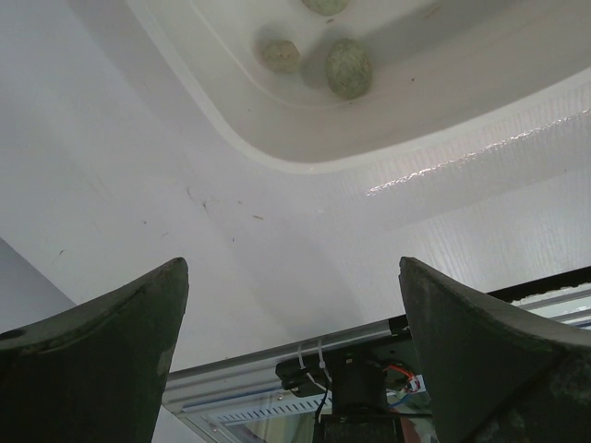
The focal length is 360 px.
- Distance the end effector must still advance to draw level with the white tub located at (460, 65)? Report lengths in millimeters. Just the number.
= 144
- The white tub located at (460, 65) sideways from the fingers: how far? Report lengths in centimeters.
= 10.8 right
